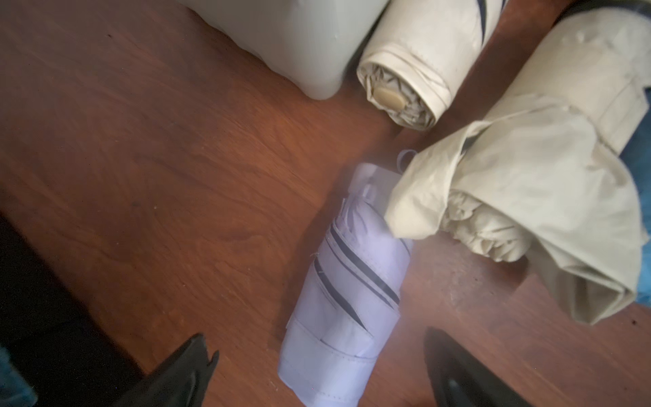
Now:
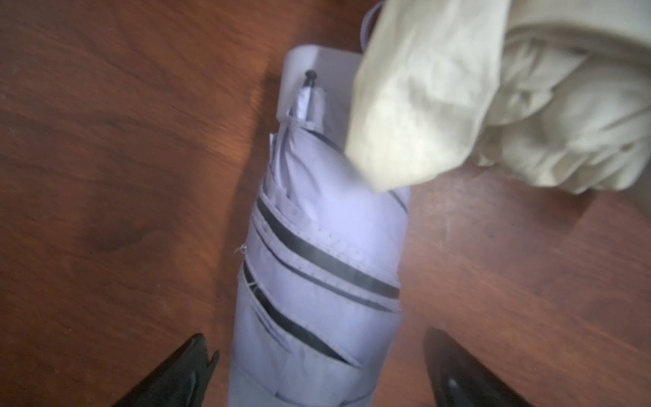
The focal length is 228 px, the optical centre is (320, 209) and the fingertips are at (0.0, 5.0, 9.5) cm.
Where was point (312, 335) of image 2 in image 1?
[349, 306]
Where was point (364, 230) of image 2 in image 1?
[385, 256]
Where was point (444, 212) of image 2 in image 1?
[433, 262]
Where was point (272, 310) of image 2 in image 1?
[330, 287]
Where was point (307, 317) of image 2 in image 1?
[348, 295]
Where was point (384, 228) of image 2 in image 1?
[395, 258]
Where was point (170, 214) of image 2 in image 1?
[269, 227]
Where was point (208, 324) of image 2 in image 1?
[271, 302]
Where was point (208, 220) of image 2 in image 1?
[290, 236]
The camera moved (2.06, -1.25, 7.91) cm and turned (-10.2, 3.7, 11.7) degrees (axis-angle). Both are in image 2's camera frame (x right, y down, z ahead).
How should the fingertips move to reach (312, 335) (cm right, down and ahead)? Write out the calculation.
Match in image 1: (349, 306)
Lens distortion: small
With the camera's turn undone = (349, 306) rotated by (10.2, -3.7, -11.7) degrees = (347, 255)
Parallax in y = 255 - 335 = -80 px
Pixels from centre = 255 - 209 = 46 px
Depth = (focal length * move down - pixels from centre * move ahead) / parallax = (228 * (-1.25) - 46 * 7.91) / (-80) = (-285 - 363.86) / (-80) = -648.86 / (-80) = 8.1 cm
Right of the camera ~ -0.3 cm
Down from the camera ~ 4.2 cm
From the fingertips = (right, down, depth) - fingertips = (-0.3, 4.2, 8.1) - (0.0, 5.0, 9.5) = (-0.3, -0.8, -1.4) cm
Would closing now pinch that exact spot? maybe
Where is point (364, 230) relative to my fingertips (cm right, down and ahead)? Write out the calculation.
Match in image 1: (385, 256)
Lens distortion: small, but non-square pixels can throw off triangulation
Depth ~ 7.6 cm
Right of the camera = (x - centre x) * depth / focal length = (364 - 320) * 7.6 / 228 = 1.5 cm
Down from the camera = (y - centre y) * depth / focal length = (230 - 209) * 7.6 / 228 = 0.7 cm
From the fingertips = (right, down, depth) - fingertips = (1.5, 0.7, 7.6) - (0.0, 5.0, 9.5) = (1.5, -4.3, -1.9) cm
Would closing now pinch that exact spot? no
